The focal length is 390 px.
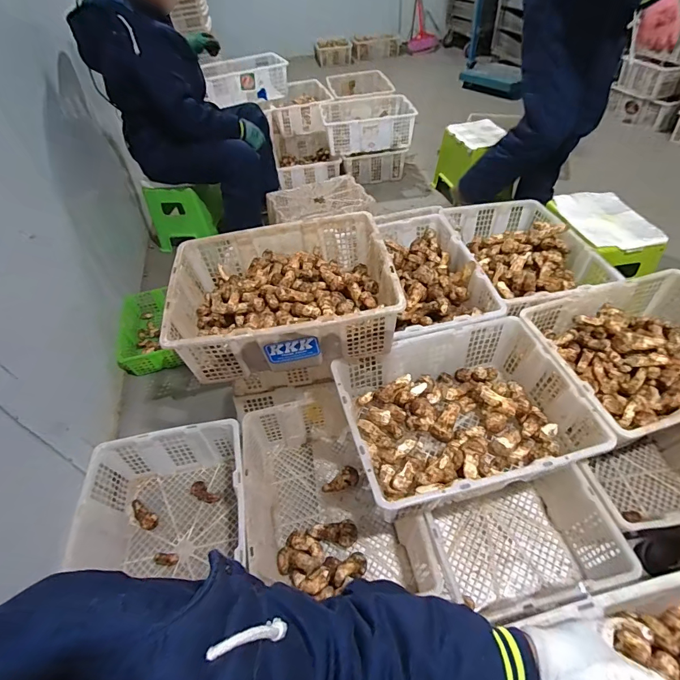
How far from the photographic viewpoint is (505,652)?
1.238 feet

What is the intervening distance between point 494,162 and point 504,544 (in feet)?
4.823

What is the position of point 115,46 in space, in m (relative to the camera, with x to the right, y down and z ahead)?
(-0.716, -0.938, 1.238)

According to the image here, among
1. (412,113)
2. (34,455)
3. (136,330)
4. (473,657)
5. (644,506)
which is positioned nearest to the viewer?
(473,657)

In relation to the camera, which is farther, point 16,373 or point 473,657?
point 16,373

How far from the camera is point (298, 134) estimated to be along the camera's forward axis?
2.454 meters

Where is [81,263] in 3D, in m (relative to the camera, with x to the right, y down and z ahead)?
(-0.904, -0.268, 1.354)

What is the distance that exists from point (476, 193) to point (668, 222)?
1202 mm

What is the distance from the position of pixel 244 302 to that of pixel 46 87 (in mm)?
1165

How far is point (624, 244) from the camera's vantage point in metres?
1.200

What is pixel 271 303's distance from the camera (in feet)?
2.778

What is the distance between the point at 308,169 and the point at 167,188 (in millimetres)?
846

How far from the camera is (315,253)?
100.8cm

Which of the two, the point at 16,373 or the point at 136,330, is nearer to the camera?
the point at 16,373

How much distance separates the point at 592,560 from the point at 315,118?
8.243 feet

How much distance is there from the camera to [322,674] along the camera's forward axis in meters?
0.321

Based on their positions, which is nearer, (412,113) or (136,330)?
(136,330)

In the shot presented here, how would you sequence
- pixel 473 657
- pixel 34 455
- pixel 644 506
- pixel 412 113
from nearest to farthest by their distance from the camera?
pixel 473 657
pixel 34 455
pixel 644 506
pixel 412 113

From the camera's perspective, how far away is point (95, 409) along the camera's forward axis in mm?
1125

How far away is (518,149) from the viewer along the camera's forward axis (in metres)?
1.585

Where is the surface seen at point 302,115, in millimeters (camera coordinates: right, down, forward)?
(-226, -1373, 2367)

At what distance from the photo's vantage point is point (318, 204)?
1817mm

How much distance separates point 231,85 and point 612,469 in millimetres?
2754
